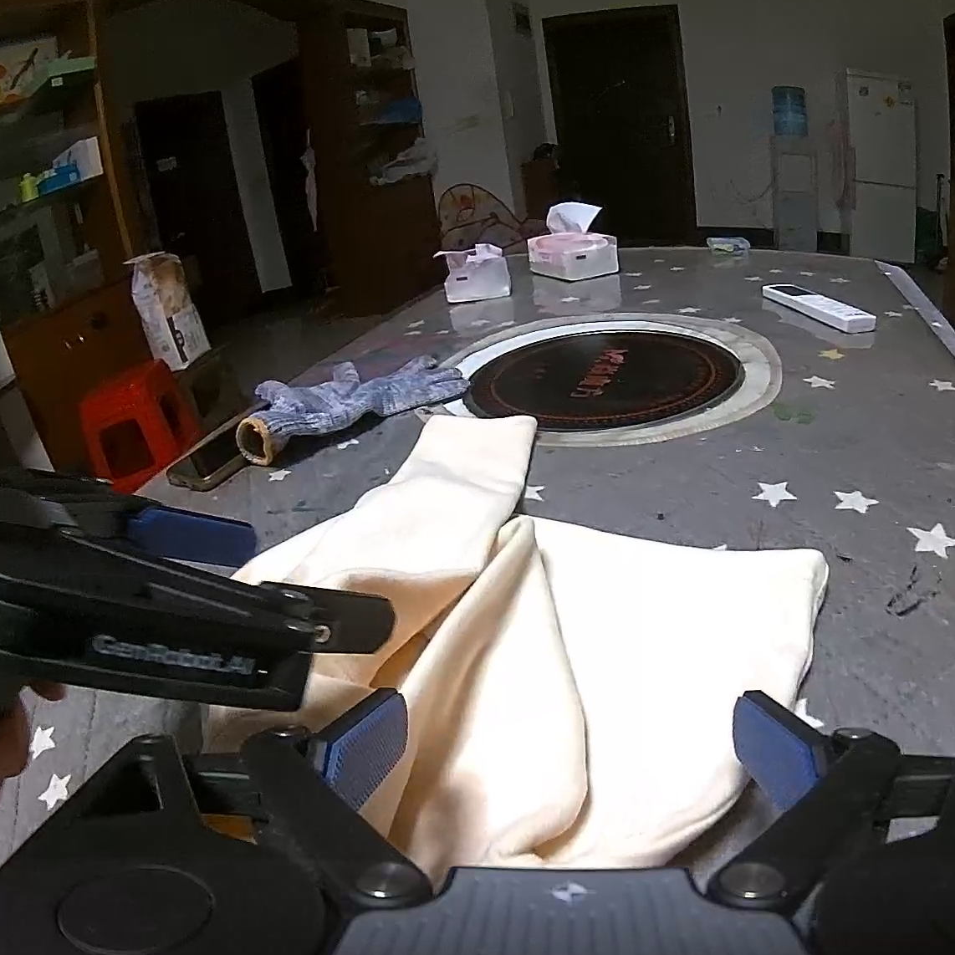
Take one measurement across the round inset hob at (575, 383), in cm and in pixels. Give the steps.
True size: about 23.6 cm
Opposite edges: (464, 400), (740, 360)
Apparent size = sqrt((740 - 464)^2 + (400 - 360)^2) = 279 px
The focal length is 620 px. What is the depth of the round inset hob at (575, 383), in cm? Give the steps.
Distance from the camera = focal length * true size / apparent size = 620 * 23.6 / 279 = 52.4 cm
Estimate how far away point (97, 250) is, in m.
1.656
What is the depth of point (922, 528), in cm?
29.3
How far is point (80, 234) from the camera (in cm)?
161.8
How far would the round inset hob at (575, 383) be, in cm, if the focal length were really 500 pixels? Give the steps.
Distance from the camera = focal length * true size / apparent size = 500 * 23.6 / 279 = 42.3 cm
